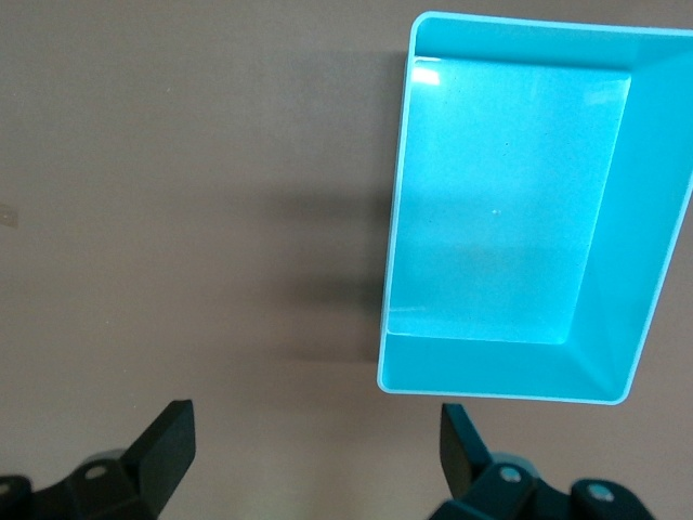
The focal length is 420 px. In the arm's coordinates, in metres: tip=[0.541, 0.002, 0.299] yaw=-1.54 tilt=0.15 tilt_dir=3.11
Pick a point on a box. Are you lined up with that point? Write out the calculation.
Box: at (651, 238)
Going straight down, the gripper lands at: (338, 243)
Offset right in the image ≈ 0.283 m
Offset up in the image ≈ 0.017 m
Image right, in the arm's axes = (cos(yaw), sin(yaw)) = (cos(-1.54), sin(-1.54)) = (0.031, -1.000)
Image up, in the arm's axes = (-sin(yaw), cos(yaw)) = (1.000, 0.031)
Move = offset right * image right + offset up * image up = 0.283 * (0.031, -1.000) + 0.017 * (1.000, 0.031) = (0.026, -0.282) m
New position = tip + move = (0.541, 0.002) + (0.026, -0.282) = (0.567, -0.280) m
Length of the move = sqrt(0.026^2 + (-0.282)^2) = 0.283 m
Lined up (within 0.02 m)? 0.283 >= 0.02, so no
